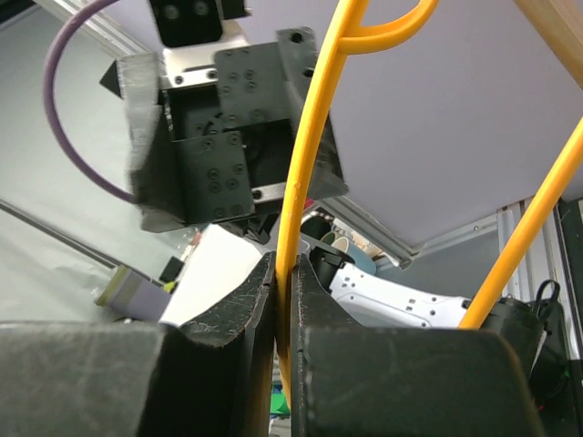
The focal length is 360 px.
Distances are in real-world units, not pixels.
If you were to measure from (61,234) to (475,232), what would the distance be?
2360 mm

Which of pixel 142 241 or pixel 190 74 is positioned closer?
pixel 190 74

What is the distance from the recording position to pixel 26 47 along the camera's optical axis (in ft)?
8.308

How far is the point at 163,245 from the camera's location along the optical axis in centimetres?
253.4

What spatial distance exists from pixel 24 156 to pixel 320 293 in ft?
9.289

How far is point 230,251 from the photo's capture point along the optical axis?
220.9 cm

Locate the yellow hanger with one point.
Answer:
[305,164]

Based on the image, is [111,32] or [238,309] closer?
[238,309]

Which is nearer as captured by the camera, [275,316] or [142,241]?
[275,316]

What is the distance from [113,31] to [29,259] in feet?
6.735

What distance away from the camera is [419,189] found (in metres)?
0.661

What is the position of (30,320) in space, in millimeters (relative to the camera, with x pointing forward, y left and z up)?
(1974, 1492, -575)

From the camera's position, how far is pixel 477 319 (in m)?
0.137

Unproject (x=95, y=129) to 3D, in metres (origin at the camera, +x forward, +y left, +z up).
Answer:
(2.568, 1.468, 0.631)

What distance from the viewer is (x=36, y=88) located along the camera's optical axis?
2467 mm

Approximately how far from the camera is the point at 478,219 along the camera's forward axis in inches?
26.59

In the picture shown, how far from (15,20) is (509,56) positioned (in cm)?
336.1

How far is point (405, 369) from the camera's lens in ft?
0.102
